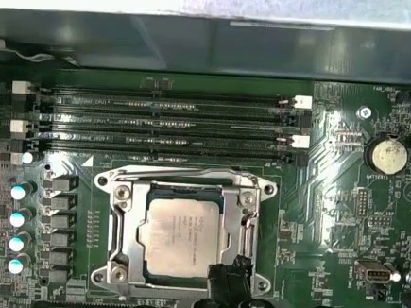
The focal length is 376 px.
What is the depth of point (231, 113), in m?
0.211
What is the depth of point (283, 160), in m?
0.210
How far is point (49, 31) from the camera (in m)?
0.143
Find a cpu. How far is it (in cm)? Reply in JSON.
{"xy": [181, 234], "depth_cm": 20.7}
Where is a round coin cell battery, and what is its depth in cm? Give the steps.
Location: (386, 153)
Edges: (370, 139), (400, 170)
Size in the image = sqrt((400 - 370)^2 + (170 - 139)^2) = 43 px
Physical size ≈ 2.4 cm
Depth = focal length * physical size / size in the image = 376 * 2.4 / 43 = 21.0 cm
